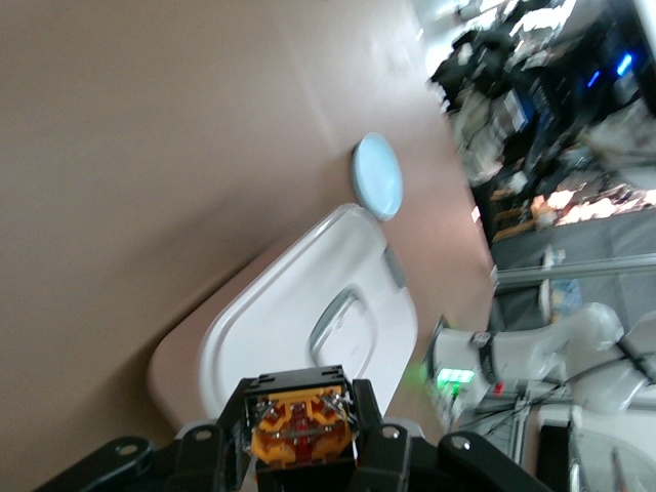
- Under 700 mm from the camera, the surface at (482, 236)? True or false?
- False
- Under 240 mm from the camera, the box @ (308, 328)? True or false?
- False
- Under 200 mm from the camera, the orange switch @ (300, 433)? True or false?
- True
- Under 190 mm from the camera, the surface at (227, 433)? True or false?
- True
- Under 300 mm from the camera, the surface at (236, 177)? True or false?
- False
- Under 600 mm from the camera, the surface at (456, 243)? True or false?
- False
